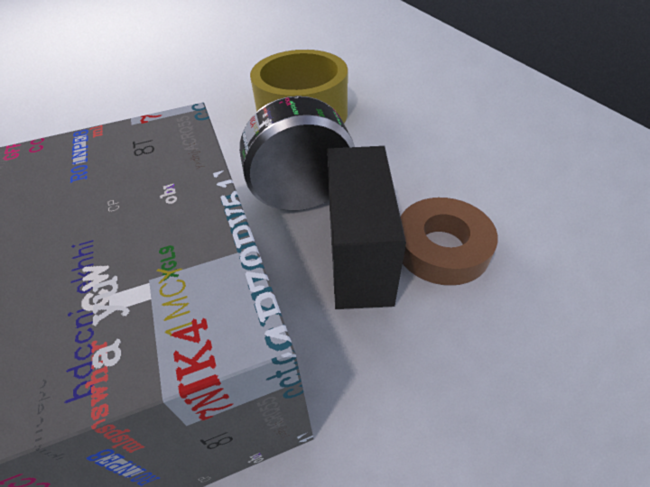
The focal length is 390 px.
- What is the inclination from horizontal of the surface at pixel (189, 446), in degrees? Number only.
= 90
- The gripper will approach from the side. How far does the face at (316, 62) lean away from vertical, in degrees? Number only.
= 0
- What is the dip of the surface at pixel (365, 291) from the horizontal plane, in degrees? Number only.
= 90
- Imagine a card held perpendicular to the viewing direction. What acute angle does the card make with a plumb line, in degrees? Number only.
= 49
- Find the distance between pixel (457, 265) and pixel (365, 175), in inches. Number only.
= 3
